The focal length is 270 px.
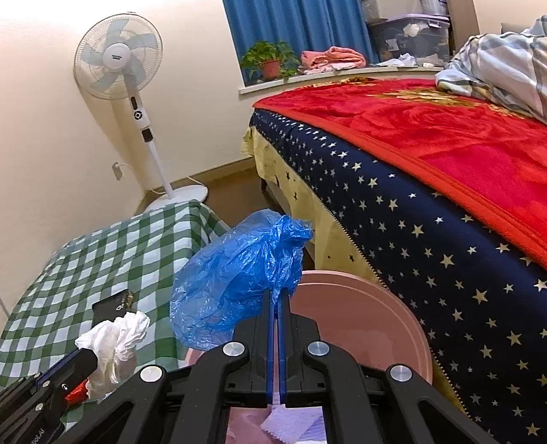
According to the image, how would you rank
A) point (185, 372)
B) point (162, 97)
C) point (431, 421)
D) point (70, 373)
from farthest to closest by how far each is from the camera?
point (162, 97)
point (70, 373)
point (185, 372)
point (431, 421)

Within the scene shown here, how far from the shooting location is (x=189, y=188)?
1.463m

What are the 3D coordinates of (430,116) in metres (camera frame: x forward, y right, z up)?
(0.313, 0.226, 0.155)

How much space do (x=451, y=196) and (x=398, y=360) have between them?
7.34 inches

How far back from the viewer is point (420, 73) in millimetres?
1527

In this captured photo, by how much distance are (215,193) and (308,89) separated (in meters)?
0.807

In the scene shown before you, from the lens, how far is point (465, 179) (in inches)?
7.07

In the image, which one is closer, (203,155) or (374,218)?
(374,218)

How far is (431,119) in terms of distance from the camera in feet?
0.986

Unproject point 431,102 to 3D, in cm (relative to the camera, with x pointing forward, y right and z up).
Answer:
(43.1, 32.1, 24.9)

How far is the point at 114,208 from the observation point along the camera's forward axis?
108.1 cm

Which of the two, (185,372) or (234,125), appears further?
(234,125)

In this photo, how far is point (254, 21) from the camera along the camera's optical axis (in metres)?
1.683

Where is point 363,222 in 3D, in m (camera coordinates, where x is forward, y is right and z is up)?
(0.291, 0.103, 0.000)

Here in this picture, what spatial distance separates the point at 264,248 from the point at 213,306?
0.040 m

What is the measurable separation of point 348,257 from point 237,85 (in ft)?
4.457

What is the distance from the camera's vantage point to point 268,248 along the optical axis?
0.128m

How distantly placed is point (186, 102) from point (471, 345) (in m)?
1.569

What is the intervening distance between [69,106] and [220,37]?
0.885m

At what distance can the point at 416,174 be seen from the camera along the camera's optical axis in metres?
0.214

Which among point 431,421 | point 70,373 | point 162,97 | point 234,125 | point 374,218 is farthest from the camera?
point 234,125

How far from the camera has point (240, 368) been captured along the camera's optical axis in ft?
0.237
